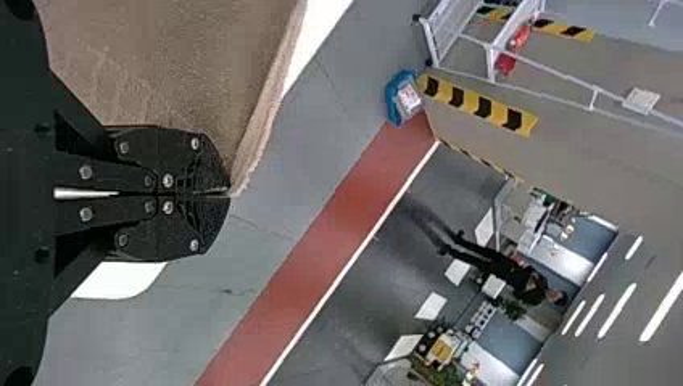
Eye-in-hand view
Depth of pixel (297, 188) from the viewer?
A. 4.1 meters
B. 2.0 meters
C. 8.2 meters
B
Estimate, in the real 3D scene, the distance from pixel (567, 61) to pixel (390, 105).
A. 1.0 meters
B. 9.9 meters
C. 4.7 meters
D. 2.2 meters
A
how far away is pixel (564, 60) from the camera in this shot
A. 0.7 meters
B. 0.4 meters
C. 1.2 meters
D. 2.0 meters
D
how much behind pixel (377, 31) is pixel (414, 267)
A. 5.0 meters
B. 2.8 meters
B
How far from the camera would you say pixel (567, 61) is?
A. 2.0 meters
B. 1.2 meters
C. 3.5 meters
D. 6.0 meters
A
